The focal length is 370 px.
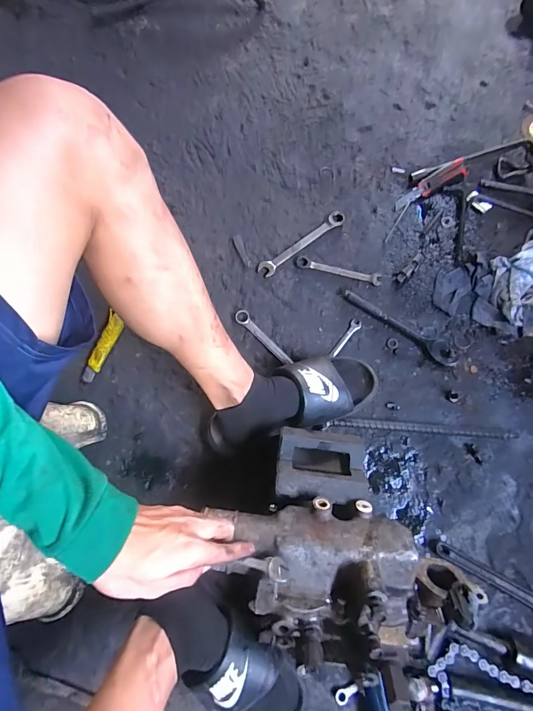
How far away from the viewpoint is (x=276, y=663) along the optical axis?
0.512 meters

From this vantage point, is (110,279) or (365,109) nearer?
(110,279)

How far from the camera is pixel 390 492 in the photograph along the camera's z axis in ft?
2.094

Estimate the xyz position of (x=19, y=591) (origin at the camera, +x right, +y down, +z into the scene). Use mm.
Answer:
(-330, 315, 496)

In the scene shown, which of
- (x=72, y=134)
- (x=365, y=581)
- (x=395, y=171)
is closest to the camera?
(x=72, y=134)

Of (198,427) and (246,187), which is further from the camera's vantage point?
(246,187)

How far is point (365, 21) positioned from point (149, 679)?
1433mm

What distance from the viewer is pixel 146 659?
1.470 feet

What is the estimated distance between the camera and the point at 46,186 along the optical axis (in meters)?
0.348

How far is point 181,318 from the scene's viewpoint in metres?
0.462

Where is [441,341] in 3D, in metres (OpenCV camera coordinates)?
(0.337, -0.027, 0.712)

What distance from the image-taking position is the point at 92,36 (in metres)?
1.018

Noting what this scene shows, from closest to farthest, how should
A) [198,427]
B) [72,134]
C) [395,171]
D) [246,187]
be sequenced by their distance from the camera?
[72,134] → [198,427] → [395,171] → [246,187]

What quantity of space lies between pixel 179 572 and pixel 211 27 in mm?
1299

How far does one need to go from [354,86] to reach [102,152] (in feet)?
2.731

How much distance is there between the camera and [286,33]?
0.965 m

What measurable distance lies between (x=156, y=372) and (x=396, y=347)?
1.523 ft

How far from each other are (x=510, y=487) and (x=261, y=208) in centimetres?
72.4

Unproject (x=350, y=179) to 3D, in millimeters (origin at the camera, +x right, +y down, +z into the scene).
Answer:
(185, -388, 819)

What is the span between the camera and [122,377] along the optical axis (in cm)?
70.0

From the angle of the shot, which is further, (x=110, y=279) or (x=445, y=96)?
(x=445, y=96)

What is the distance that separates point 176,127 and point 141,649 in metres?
1.084

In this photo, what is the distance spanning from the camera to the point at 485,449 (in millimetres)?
652
